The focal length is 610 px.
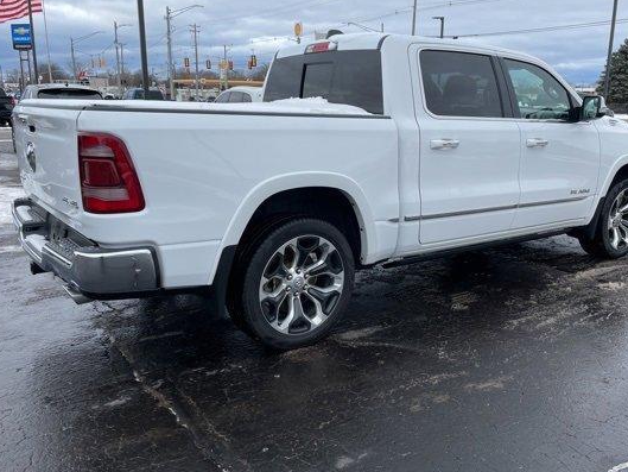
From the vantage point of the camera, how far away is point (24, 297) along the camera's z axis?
196 inches

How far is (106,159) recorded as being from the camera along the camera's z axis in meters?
3.03

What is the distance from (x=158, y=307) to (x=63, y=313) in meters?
0.69

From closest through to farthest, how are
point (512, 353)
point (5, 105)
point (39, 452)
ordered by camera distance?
point (39, 452) → point (512, 353) → point (5, 105)

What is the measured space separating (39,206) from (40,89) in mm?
10879

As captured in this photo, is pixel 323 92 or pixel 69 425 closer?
pixel 69 425

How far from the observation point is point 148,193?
3112 millimetres

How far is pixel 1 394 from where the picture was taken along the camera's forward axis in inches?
134

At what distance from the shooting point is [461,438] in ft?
9.74

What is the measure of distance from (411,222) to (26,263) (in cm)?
385

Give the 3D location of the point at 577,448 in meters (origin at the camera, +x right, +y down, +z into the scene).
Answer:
(1.25, 1.01, 2.88)

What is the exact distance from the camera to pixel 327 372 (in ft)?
12.0

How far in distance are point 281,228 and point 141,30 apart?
14607mm

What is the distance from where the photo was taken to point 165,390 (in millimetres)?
3428

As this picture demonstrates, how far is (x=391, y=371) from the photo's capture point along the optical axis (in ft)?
12.0

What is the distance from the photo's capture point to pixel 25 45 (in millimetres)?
41162

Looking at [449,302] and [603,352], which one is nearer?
[603,352]

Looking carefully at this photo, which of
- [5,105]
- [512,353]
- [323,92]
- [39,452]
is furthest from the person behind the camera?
[5,105]

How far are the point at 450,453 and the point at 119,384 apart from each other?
6.12 feet

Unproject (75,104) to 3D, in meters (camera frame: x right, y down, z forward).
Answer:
(-1.26, -0.70, 3.26)

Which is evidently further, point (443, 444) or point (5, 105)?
point (5, 105)

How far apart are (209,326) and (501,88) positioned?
2.93 m

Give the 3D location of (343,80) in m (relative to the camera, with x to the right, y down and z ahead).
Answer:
(0.22, -1.15, 4.51)
